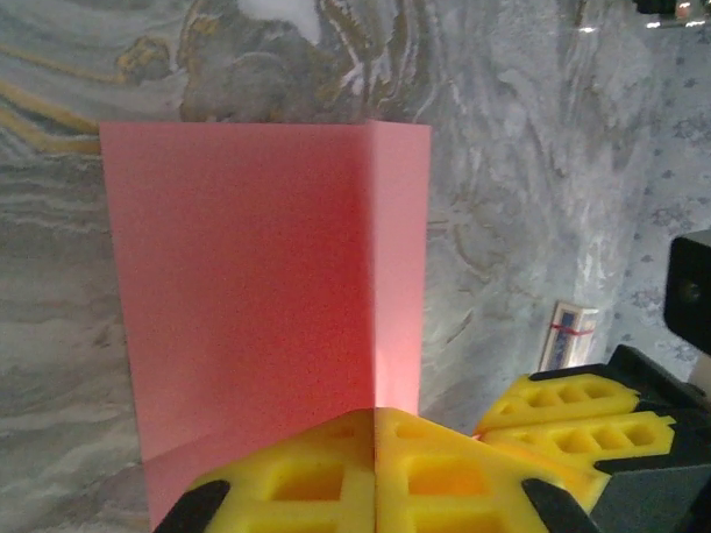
Which has the lower depth value, the spot at pixel (100,180) or the spot at pixel (574,193)?
the spot at pixel (100,180)
Does this frame include the pink sheet?
yes
